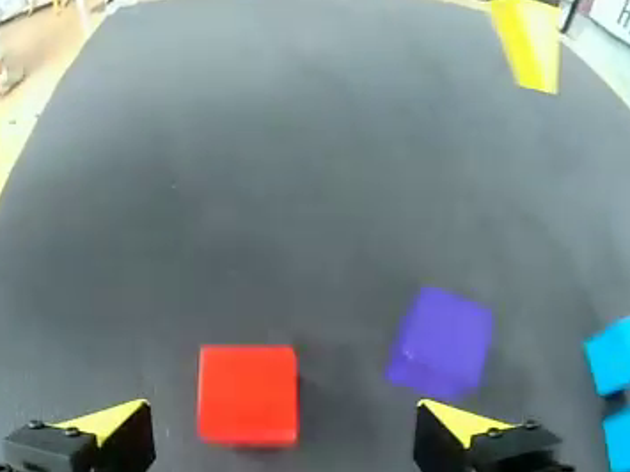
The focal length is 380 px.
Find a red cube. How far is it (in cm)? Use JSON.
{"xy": [247, 384], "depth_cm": 11.2}
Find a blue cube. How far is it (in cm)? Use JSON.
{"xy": [614, 350], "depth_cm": 13.0}
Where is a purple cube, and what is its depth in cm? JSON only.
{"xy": [446, 332], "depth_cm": 12.2}
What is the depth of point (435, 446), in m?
0.085
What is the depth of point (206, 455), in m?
0.125
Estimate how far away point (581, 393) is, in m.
0.139
